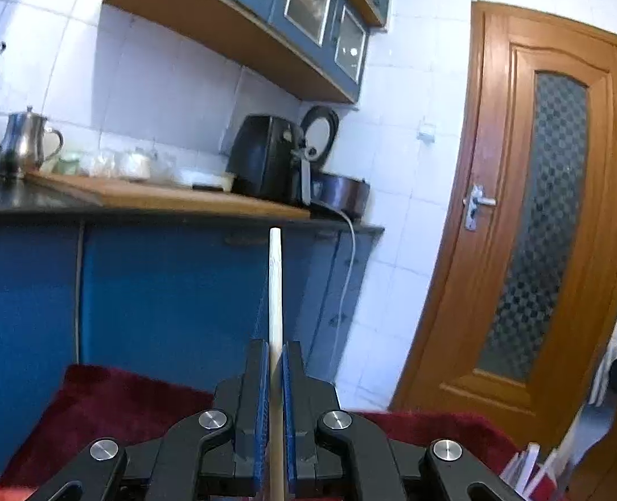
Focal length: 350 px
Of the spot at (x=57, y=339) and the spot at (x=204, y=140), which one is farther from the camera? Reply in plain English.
Depth comparison of the spot at (x=204, y=140) and the spot at (x=57, y=339): the farther is the spot at (x=204, y=140).

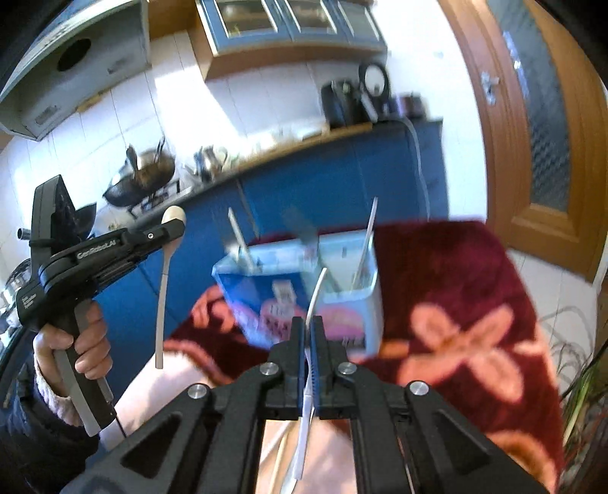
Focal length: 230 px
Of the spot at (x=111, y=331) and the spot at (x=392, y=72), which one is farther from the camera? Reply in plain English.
Depth comparison of the spot at (x=392, y=72) and the spot at (x=111, y=331): the farther is the spot at (x=392, y=72).

